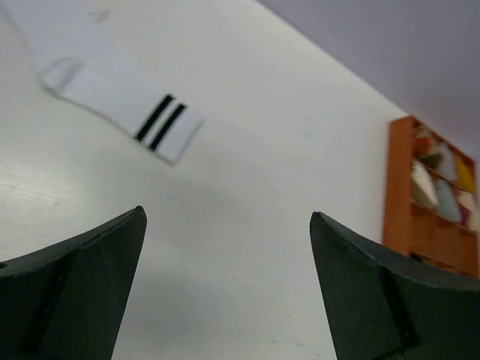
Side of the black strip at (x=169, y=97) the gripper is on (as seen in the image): right
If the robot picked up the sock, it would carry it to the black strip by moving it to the right in the frame.
